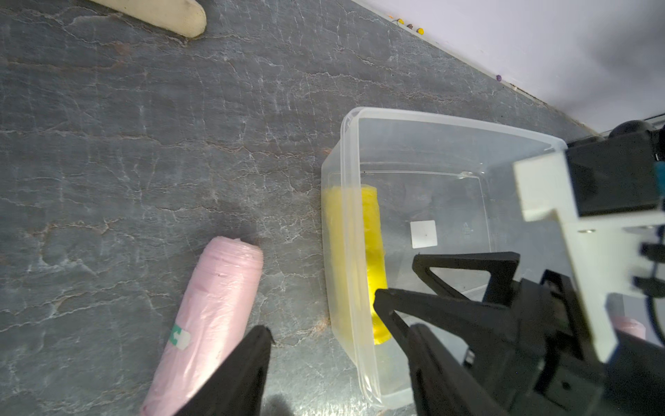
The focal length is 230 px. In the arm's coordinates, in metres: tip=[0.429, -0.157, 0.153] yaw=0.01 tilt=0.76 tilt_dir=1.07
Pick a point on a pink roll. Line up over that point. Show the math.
Pink roll: at (212, 317)
Going straight down, the gripper lands at: (272, 288)
Error right in the picture ≈ -0.047 m
Error up in the picture ≈ -0.009 m
Picture right, in the arm's axes = (cos(yaw), sin(yaw)) = (cos(0.01), sin(0.01)) = (1.000, 0.010)
Picture up, in the arm's axes = (-sin(yaw), cos(yaw)) = (-0.010, 1.000)
Move = error right * picture right + error up * picture up = -0.047 * (1.000, 0.010) + (-0.009) * (-0.010, 1.000) = (-0.047, -0.009) m
Target = tip + move = (0.429, -0.157) + (-0.047, -0.009) = (0.382, -0.166) m
Distance to move = sqrt((-0.047)^2 + (-0.009)^2) = 0.048 m
Lined up before the move (within 0.02 m)? 0.048 >= 0.02, so no
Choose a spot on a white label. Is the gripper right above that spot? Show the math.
White label: at (424, 234)
Going straight down, the gripper lands at: (272, 288)
Error right in the picture ≈ 0.185 m
Error up in the picture ≈ 0.049 m
Picture right, in the arm's axes = (cos(yaw), sin(yaw)) = (cos(0.01), sin(0.01)) = (1.000, 0.010)
Picture up, in the arm's axes = (-sin(yaw), cos(yaw)) = (-0.010, 1.000)
Move = error right * picture right + error up * picture up = 0.185 * (1.000, 0.010) + 0.049 * (-0.010, 1.000) = (0.185, 0.051) m
Target = tip + move = (0.429, -0.157) + (0.185, 0.051) = (0.614, -0.106) m
Distance to move = sqrt(0.185^2 + 0.051^2) = 0.192 m
Lined up (within 0.02 m)? 0.192 >= 0.02, so no
